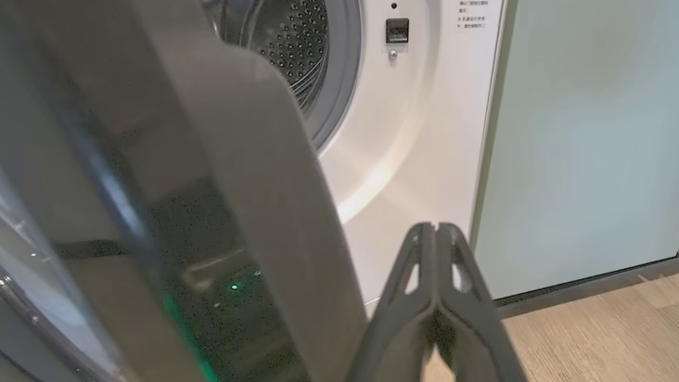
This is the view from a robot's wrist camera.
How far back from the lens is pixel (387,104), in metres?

0.443 metres

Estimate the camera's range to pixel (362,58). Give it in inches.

16.4 inches

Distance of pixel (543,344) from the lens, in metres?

0.670 metres

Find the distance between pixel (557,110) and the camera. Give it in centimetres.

46.2 centimetres

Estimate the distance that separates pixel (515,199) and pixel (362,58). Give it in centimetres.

26.1 centimetres

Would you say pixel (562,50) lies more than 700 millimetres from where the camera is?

No

